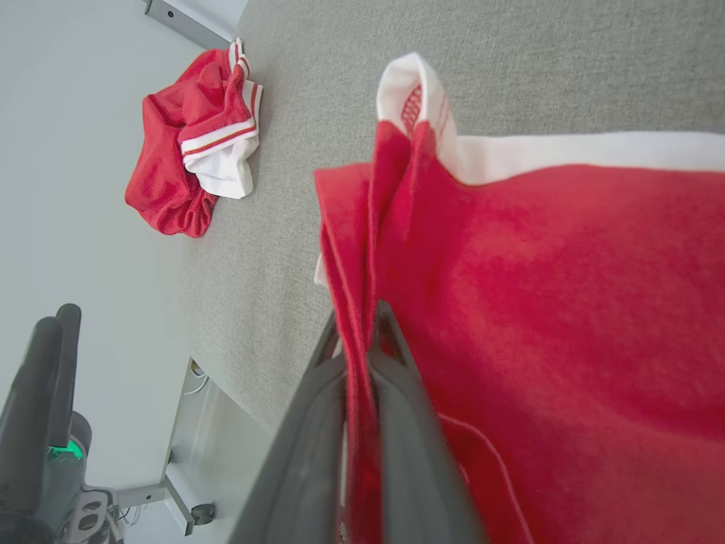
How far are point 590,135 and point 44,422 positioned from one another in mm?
243

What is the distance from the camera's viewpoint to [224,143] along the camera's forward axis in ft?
1.043

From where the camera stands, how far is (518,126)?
15.7cm

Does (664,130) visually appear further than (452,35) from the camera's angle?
No

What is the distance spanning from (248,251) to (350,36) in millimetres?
190

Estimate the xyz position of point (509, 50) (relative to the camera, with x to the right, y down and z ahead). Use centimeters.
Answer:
(6.8, -10.3, 16.7)

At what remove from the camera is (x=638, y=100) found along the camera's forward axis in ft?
0.416

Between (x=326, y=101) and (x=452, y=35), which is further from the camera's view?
(x=326, y=101)

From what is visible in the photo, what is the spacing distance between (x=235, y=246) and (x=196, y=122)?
4.49 inches

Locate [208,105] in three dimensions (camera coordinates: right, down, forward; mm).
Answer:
(-134, -145, 323)

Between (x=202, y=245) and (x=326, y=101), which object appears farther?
(x=202, y=245)

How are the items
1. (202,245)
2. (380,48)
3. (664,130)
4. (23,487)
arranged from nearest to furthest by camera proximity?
(664,130)
(23,487)
(380,48)
(202,245)

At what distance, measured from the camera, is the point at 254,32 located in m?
0.426

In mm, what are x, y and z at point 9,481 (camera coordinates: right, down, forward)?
(-141, 84, 145)

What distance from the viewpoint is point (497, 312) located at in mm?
120

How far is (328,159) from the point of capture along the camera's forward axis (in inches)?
10.08

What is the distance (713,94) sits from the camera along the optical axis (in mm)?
112

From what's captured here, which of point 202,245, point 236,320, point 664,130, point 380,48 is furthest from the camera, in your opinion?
point 202,245

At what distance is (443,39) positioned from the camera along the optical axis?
19.8 cm

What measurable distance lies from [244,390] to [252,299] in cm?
7.8

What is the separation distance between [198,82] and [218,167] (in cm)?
8.0

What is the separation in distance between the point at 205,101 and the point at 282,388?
253 millimetres
